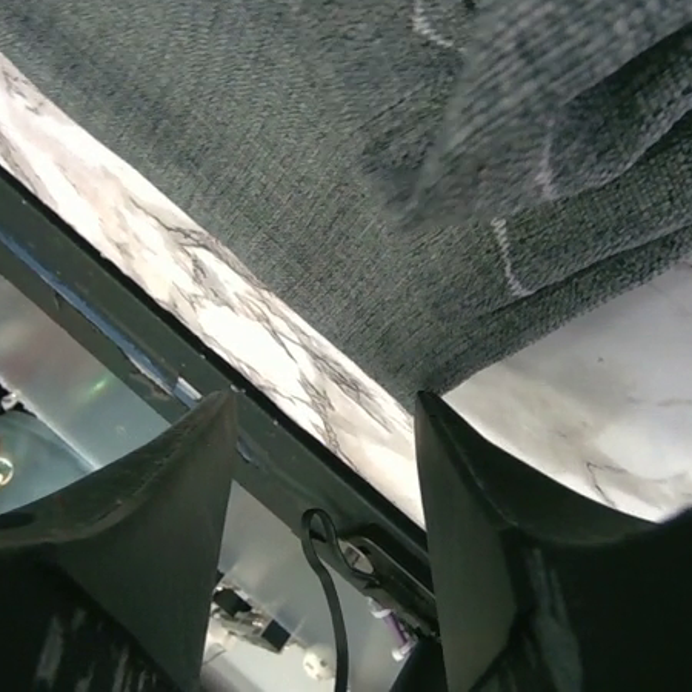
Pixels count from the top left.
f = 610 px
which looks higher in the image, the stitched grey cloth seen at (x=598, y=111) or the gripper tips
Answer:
the stitched grey cloth seen at (x=598, y=111)
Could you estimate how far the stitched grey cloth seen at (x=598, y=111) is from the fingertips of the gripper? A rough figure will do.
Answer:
4 inches
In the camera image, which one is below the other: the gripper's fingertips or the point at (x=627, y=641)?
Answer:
the point at (x=627, y=641)
